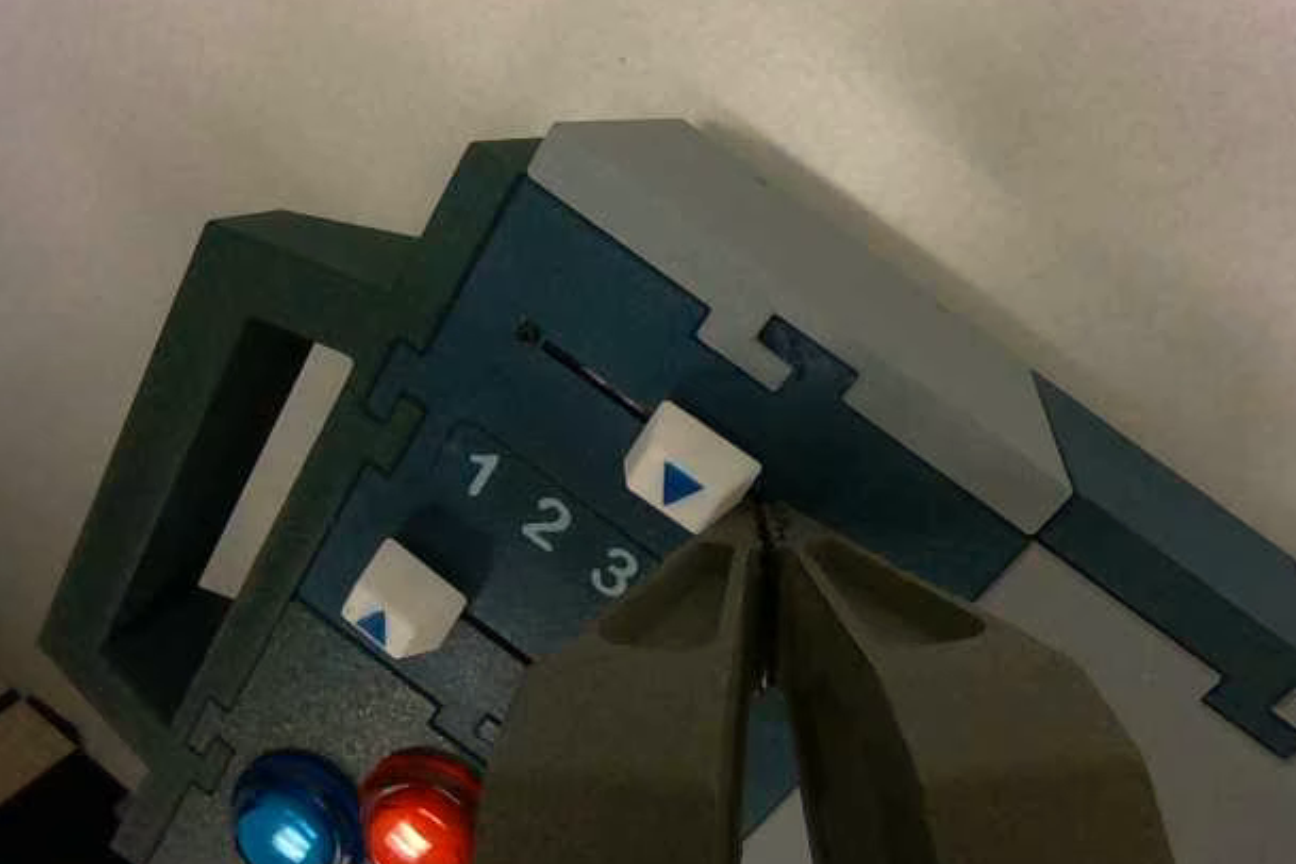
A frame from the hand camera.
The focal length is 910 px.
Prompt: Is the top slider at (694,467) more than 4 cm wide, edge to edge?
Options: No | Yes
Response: No

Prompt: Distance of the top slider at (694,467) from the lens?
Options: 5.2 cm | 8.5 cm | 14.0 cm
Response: 14.0 cm

